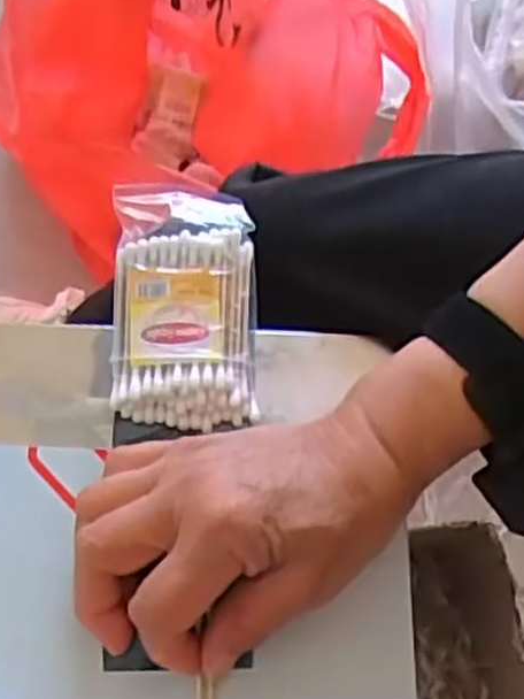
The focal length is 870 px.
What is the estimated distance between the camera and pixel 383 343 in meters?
0.393

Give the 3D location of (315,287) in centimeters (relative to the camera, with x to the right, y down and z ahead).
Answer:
(2.4, -2.7, 39.3)

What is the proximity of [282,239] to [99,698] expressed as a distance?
209 millimetres

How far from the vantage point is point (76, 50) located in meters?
0.875

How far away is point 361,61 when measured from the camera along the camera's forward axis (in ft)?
2.469

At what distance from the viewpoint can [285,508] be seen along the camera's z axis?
0.306 m

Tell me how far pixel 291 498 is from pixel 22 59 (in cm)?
65.6

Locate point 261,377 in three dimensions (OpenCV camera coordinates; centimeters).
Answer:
(-0.1, 1.3, 38.4)

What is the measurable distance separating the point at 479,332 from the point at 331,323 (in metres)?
0.088

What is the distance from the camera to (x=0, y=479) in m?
0.355

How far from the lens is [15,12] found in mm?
809

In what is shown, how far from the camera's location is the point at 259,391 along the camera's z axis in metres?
0.381

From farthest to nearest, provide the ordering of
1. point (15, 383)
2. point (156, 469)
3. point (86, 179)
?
point (86, 179)
point (15, 383)
point (156, 469)

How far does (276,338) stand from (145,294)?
6.2cm

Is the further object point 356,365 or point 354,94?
point 354,94

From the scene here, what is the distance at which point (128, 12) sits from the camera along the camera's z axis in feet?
2.980

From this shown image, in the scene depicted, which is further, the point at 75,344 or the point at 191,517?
the point at 75,344

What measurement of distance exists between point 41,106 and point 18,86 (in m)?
0.029

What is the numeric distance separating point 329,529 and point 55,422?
0.442 ft

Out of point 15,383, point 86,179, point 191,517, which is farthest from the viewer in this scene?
point 86,179

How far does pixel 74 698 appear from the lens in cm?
32.6

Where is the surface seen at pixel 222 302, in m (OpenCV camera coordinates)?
(-0.017, -0.020, 0.377)

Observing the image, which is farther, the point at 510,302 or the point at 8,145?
the point at 8,145
